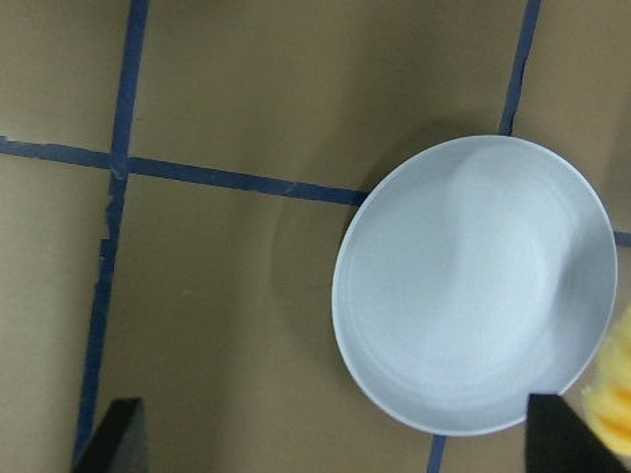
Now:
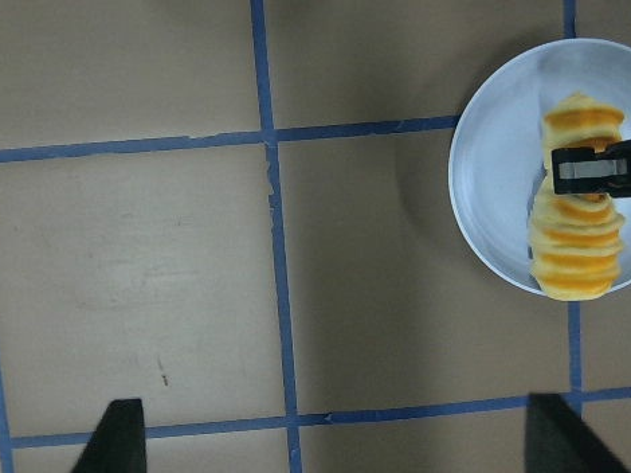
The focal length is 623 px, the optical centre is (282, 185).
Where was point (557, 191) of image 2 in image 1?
moved
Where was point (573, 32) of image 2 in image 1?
[510, 129]
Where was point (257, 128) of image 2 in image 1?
[105, 148]
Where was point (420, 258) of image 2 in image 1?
[277, 355]
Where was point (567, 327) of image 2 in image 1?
[427, 461]
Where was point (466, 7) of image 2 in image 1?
[402, 64]
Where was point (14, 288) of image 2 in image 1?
out of view
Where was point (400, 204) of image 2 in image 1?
[268, 285]
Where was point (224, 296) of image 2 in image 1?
[9, 360]
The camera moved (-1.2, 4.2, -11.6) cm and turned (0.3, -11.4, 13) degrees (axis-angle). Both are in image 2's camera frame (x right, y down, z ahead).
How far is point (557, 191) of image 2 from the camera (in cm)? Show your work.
In image 1: it moved, so can't triangulate
Depth: about 38.9 cm
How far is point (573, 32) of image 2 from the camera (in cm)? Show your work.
In image 1: (510, 129)
Lens distortion: small
Without the rotation = (510, 129) rotated by (-0.3, 11.4, -13) degrees = (642, 57)
Parallax in x = 642 - 573 = 69 px
Pixels from centre = 642 - 282 = 360 px
Depth = (focal length * move right - pixels from centre * move ahead) / parallax = (623 * (-1.2) - 360 * (-11.6)) / 69 = (-747.6 - (-4176)) / 69 = 3428.4 / 69 = 49.7 cm
